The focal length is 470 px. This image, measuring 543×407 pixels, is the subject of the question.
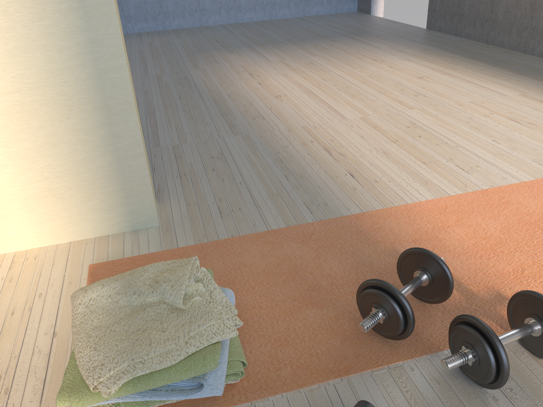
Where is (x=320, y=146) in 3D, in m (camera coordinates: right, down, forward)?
(0.26, -0.30, 2.47)

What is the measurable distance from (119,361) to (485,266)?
113 cm

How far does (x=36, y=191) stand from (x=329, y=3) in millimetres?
6130

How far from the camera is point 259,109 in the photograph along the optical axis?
308cm

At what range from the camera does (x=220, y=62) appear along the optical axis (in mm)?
4388

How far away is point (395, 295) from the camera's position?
1.16m

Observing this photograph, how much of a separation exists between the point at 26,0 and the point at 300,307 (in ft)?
3.99

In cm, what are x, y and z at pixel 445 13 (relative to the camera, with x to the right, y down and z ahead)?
(184, -201, 498)

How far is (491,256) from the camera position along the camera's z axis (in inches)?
61.0

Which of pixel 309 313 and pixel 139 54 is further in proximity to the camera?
pixel 139 54

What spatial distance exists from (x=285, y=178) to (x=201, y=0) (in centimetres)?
506

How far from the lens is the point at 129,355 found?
40.5 inches

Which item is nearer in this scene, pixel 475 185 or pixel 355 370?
pixel 355 370

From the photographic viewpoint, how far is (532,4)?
387cm

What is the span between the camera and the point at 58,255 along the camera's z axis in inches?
66.9

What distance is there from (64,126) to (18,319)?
2.08 feet

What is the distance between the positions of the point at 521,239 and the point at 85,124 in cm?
155

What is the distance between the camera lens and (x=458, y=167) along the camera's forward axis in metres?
2.15

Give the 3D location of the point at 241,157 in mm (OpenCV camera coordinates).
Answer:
(-153, -233, 2394)

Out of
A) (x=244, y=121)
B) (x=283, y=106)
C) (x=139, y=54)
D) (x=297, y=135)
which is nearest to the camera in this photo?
(x=297, y=135)

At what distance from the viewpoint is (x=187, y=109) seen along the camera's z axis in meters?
3.17

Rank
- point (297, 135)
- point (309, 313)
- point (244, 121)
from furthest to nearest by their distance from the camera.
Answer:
point (244, 121), point (297, 135), point (309, 313)

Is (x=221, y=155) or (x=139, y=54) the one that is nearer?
(x=221, y=155)
